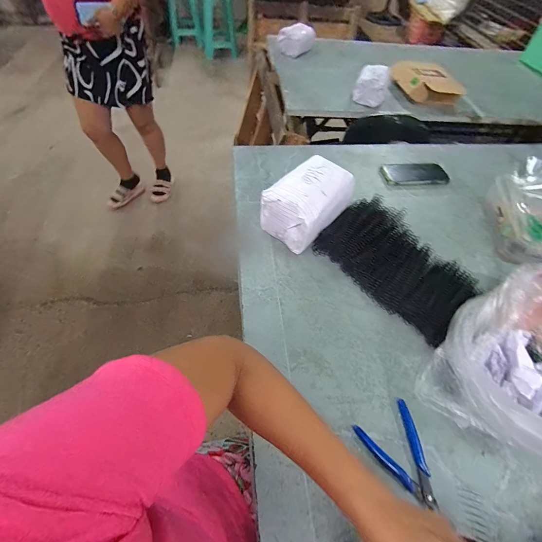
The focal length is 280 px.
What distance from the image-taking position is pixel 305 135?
1.398 metres

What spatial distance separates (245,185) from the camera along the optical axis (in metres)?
0.688

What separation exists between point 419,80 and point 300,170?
1142 mm

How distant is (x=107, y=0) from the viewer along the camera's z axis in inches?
43.62

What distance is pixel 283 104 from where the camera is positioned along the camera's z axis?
129.6cm

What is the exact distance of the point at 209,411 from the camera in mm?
244

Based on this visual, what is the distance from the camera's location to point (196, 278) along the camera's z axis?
1593 mm

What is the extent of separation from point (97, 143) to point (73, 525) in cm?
199.8

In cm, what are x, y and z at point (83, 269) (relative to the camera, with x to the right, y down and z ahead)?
(-107.7, -1.0, 160.2)

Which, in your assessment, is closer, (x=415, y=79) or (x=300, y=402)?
(x=300, y=402)

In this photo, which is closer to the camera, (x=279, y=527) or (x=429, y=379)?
(x=279, y=527)

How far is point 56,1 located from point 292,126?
104.6cm

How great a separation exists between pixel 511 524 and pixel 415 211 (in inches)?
21.44

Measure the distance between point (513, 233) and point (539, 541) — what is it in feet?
1.598

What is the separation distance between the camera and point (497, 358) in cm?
41.4

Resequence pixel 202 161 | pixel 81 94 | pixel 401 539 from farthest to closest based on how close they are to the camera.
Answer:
pixel 202 161
pixel 81 94
pixel 401 539

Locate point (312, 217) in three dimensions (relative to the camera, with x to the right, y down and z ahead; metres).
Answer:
(0.074, -0.096, 0.499)

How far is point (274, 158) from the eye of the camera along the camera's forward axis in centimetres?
77.0

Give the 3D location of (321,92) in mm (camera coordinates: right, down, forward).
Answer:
(260, -922, 1442)

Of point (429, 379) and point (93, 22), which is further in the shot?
point (93, 22)

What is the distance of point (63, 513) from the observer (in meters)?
0.123

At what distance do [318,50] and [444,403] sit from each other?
181.9 cm

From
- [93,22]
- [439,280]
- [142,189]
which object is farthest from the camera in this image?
[142,189]
